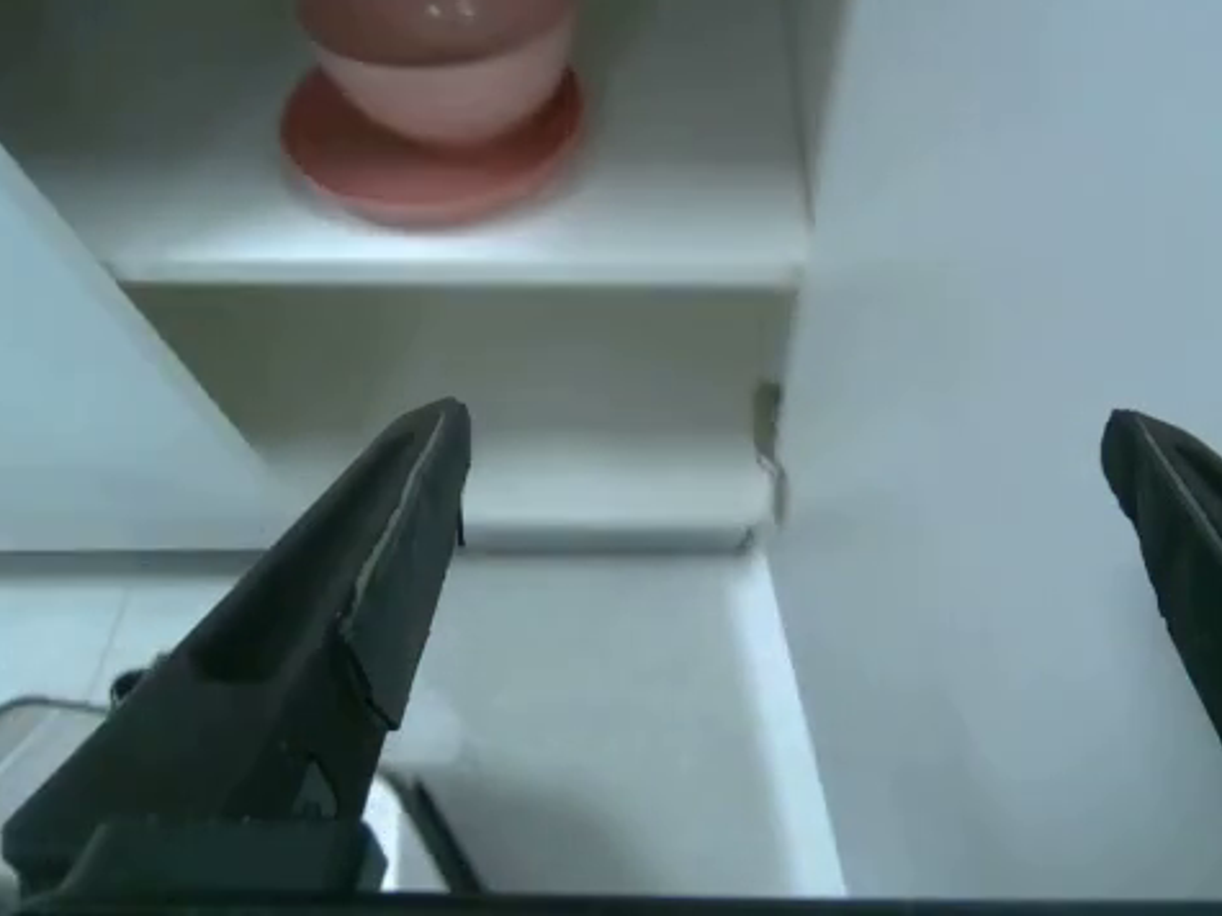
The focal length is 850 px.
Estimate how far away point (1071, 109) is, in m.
0.214
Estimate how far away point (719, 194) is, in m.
0.513
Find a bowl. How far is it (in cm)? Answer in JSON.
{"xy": [415, 45], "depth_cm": 51.1}
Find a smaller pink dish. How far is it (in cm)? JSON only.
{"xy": [410, 183], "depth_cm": 46.4}
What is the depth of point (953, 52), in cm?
27.2
